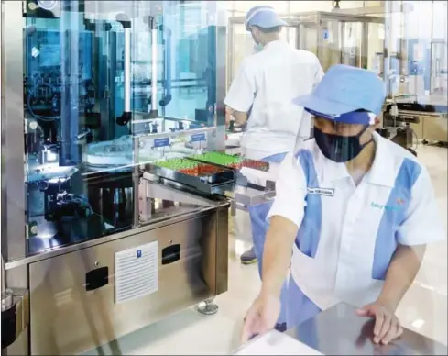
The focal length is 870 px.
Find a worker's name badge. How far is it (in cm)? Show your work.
Location: (322, 192)
Edges: (308, 191), (333, 192)
Size in pixels = sqrt((333 - 308)^2 + (192 - 191)^2) = 25 px
Real size: about 7.6 cm
Distance from the camera = focal length * real size / size in pixels = 870 * 7.6 / 25 = 264.5 cm
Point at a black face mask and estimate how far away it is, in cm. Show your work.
Location: (339, 145)
Edges: (316, 142), (371, 141)
Size in pixels = sqrt((371 - 316)^2 + (142 - 141)^2) = 55 px
Real size: about 16.0 cm
Distance from the camera = focal length * real size / size in pixels = 870 * 16.0 / 55 = 253.1 cm
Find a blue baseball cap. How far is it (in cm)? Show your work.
Location: (346, 95)
Edges: (293, 101), (385, 91)
Size in pixels = sqrt((385 - 293)^2 + (101 - 91)^2) = 93 px
Real size: about 26.8 cm
Distance from the camera = focal length * real size / size in pixels = 870 * 26.8 / 93 = 250.7 cm
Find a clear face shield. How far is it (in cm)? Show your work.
Location: (341, 135)
Edges: (296, 143), (372, 129)
Size in pixels = sqrt((372 - 296)^2 + (143 - 129)^2) = 77 px
Real size: about 22.4 cm
Distance from the camera = focal length * real size / size in pixels = 870 * 22.4 / 77 = 253.1 cm
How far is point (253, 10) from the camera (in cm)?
283.8
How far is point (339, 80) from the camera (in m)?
2.551
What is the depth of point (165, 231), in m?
3.468
